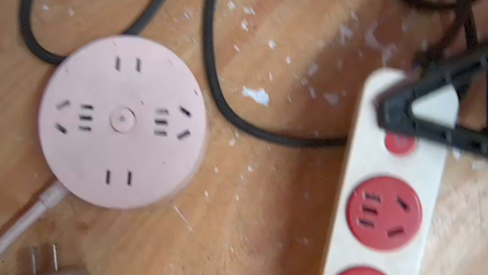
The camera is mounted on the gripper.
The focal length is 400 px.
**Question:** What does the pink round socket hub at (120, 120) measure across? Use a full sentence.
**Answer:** The estimated width of the pink round socket hub at (120, 120) is 9.9 centimetres.

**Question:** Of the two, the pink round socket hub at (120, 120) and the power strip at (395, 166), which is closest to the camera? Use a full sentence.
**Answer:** Of the pink round socket hub at (120, 120) and the power strip at (395, 166), the camera is closer to the power strip.

